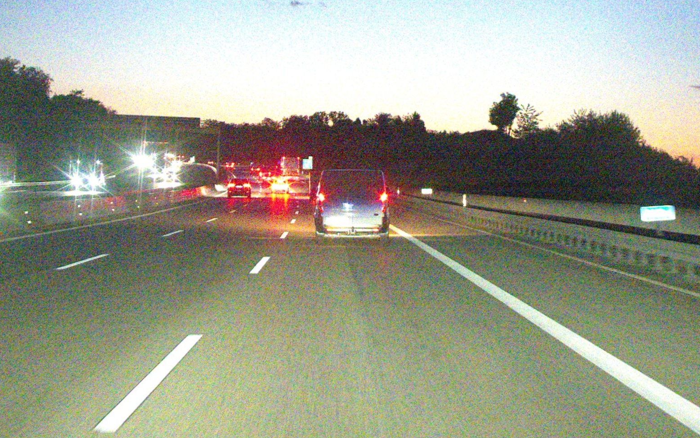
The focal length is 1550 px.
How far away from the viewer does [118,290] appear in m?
22.0

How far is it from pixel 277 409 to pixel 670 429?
268 centimetres

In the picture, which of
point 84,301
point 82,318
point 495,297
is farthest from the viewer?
point 495,297

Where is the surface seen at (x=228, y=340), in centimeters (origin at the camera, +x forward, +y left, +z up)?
(1540, 121, -120)

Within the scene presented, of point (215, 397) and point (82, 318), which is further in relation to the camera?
point (82, 318)

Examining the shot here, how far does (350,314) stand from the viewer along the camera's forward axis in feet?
60.8

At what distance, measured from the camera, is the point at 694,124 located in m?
29.2

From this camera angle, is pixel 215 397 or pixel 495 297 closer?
pixel 215 397

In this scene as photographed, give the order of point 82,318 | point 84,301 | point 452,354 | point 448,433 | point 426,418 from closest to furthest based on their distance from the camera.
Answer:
point 448,433 → point 426,418 → point 452,354 → point 82,318 → point 84,301

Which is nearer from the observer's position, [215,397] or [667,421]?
[667,421]

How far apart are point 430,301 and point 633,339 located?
5001mm

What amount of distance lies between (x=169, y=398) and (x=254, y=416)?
105cm

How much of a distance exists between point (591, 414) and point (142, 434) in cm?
316

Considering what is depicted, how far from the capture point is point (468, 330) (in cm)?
1683

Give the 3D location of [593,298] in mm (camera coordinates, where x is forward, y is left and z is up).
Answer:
(21775, -3425, -1110)

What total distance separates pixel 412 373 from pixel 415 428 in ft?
9.82

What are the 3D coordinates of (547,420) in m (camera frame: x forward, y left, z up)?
(10.33, -1.31, -1.33)

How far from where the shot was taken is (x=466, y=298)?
2143cm

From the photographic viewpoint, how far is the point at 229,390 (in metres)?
11.7

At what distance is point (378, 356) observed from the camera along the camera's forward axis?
46.3ft

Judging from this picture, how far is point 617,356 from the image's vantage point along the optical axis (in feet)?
47.0

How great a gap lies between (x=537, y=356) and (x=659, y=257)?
1718 cm

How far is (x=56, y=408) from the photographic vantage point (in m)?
10.6
